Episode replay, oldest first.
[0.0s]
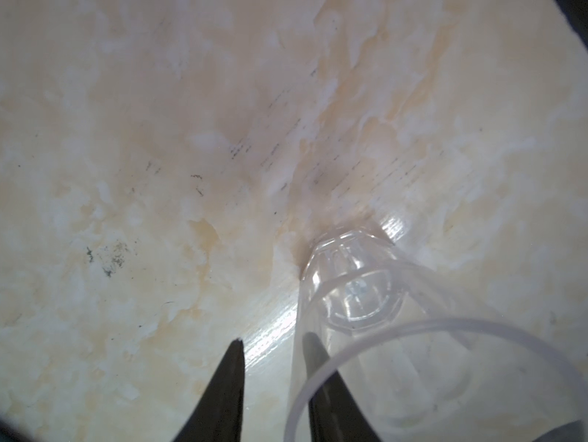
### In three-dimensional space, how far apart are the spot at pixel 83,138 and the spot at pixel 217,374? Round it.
15 cm.

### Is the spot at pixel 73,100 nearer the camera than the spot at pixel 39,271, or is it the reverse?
The spot at pixel 73,100.

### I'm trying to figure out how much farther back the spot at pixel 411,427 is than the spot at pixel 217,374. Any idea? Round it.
11 cm.

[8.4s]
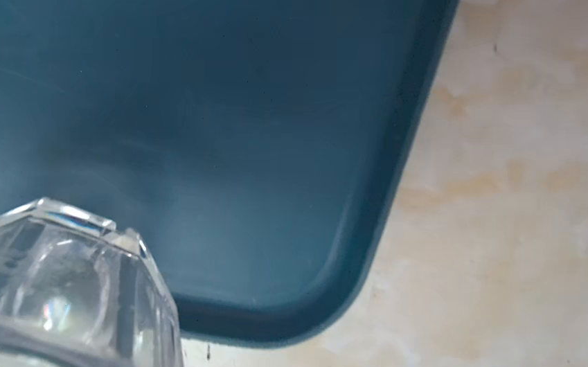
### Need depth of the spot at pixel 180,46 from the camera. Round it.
15 cm.

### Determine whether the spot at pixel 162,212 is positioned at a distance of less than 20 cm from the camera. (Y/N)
Y.

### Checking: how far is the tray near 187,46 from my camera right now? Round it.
15 cm.

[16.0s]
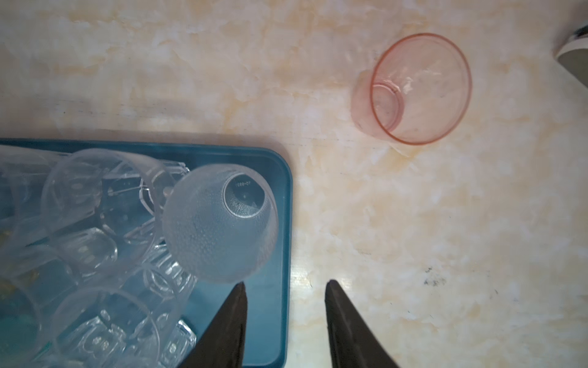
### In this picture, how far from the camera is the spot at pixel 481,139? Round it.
23 cm.

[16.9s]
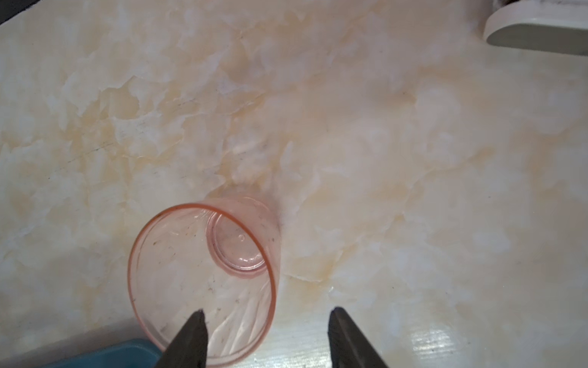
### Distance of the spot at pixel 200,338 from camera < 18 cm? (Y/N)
Y.

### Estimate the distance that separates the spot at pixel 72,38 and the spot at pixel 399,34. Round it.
25 cm.

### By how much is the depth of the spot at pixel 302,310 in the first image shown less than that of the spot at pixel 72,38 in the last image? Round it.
3 cm.

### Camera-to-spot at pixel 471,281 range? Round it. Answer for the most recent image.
18 cm.

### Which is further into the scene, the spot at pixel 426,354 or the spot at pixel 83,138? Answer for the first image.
The spot at pixel 426,354.

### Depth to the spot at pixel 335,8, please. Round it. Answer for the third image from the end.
16 cm.

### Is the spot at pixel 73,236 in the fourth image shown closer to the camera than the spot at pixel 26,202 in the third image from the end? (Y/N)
N.

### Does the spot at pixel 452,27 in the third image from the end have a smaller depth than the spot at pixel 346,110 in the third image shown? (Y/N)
Y.

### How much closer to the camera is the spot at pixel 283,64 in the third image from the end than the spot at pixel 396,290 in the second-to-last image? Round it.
10 cm.

